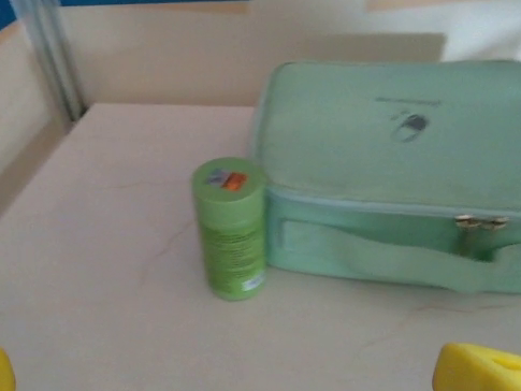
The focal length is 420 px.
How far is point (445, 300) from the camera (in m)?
0.319
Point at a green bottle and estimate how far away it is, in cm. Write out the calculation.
Position in the image: (228, 186)
Opposite edges: (199, 229), (264, 228)
Span in pixels = sqrt((264 - 199)**2 + (229 - 228)**2) = 65 px
Real span ~ 4.5 cm
Distance = focal length * real span / span in pixels = 420 * 4.5 / 65 = 29.1 cm
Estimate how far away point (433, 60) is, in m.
0.489
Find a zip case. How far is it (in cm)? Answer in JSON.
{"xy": [411, 173], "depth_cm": 29.8}
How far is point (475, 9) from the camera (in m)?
0.447
